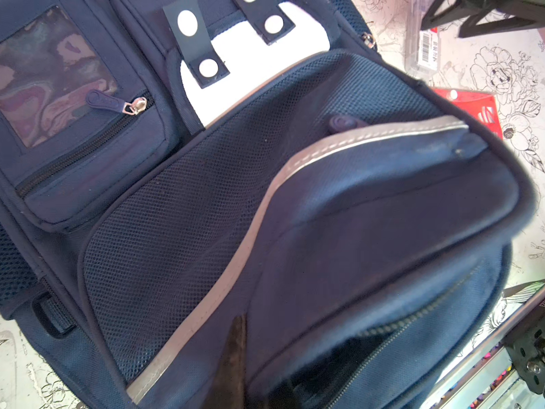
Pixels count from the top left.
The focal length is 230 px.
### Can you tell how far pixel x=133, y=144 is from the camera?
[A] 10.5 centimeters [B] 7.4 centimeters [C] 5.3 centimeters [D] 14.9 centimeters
[D]

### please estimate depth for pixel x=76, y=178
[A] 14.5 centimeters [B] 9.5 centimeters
[A]

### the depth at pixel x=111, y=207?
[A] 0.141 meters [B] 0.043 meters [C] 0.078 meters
[A]

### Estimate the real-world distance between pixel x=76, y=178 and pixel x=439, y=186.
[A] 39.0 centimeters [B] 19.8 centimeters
[B]

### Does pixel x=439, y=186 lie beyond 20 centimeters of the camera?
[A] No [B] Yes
[A]

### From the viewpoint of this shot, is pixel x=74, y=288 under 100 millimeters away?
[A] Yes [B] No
[B]

